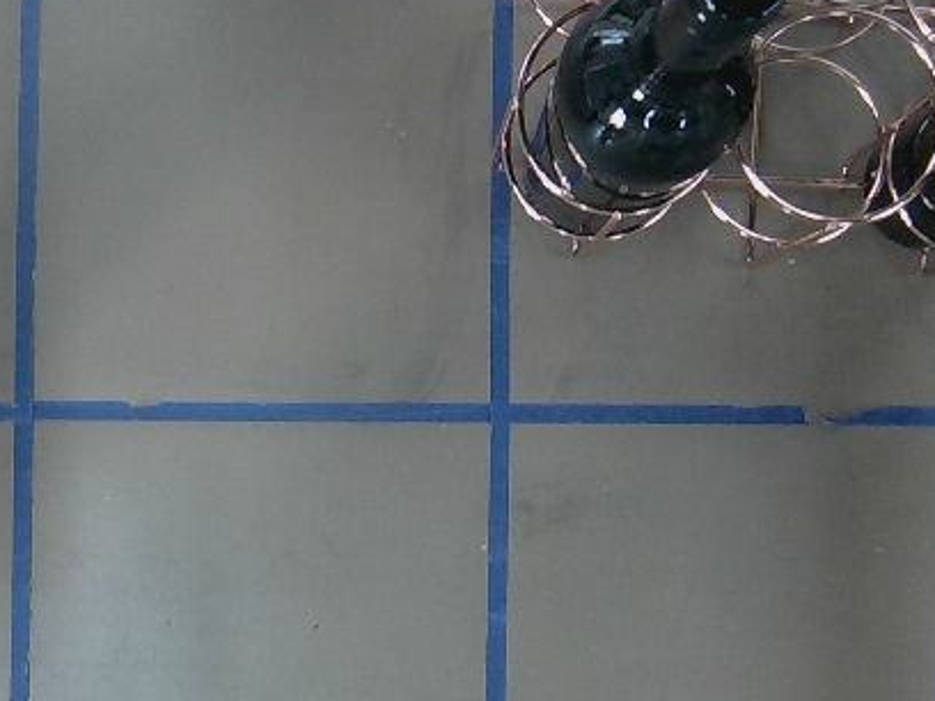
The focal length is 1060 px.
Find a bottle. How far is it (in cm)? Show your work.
Pixel: (647, 101)
Opposite edges: (569, 32), (752, 91)
Size in the image = √((752 − 569)² + (91 − 32)²) = 192 px
Physical size ≈ 6.7 cm
Distance = focal length × physical size / size in the image = 1060 × 6.7 / 192 = 37.0 cm
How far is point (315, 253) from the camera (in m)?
0.540
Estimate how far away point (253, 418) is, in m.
0.541
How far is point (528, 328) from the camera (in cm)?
53.7
